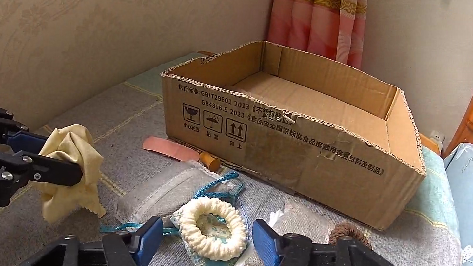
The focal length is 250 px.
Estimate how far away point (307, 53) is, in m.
0.348
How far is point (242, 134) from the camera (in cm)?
21.1
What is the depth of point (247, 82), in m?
0.364
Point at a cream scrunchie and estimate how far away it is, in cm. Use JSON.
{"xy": [209, 248], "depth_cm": 14.3}
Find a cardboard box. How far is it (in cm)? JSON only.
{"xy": [319, 128], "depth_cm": 16.5}
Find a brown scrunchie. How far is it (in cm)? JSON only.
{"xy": [344, 228], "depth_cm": 15.6}
